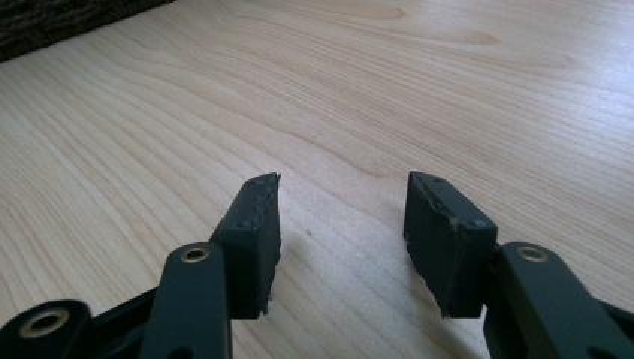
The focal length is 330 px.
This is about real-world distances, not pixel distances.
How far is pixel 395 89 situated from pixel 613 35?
0.331 ft

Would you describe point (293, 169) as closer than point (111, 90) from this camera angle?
Yes

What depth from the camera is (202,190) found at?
13.4 centimetres

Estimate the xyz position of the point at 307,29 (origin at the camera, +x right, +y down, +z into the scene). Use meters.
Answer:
(-0.005, -0.086, 0.185)

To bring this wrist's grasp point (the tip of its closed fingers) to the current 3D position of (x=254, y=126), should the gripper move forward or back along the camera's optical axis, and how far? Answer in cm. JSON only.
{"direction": "forward", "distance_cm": 3.7}

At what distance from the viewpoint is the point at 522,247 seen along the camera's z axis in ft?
0.214

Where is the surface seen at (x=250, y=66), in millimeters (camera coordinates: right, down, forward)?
(-36, -61, 175)

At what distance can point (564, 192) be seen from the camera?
0.362 ft

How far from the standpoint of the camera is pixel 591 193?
10.9cm

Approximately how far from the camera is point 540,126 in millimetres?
126

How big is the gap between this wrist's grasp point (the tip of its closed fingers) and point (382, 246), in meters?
0.021

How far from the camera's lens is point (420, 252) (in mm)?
86

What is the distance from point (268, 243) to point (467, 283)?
45mm

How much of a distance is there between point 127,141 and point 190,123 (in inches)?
1.26

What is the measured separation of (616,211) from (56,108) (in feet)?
0.856

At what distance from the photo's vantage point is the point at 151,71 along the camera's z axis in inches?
7.37

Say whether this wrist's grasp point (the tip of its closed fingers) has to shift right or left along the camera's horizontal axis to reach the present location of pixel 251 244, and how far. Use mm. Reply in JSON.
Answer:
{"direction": "left", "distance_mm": 22}

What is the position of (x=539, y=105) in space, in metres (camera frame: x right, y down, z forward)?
(0.091, -0.030, 0.131)

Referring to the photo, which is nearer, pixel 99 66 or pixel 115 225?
pixel 115 225

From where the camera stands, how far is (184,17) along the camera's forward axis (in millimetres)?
215

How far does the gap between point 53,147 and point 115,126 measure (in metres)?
0.033

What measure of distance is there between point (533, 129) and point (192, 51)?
180 mm

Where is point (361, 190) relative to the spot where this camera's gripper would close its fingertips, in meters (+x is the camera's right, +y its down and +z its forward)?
(0.008, -0.002, 0.010)

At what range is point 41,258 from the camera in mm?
128

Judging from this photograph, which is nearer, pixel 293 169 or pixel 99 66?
pixel 293 169
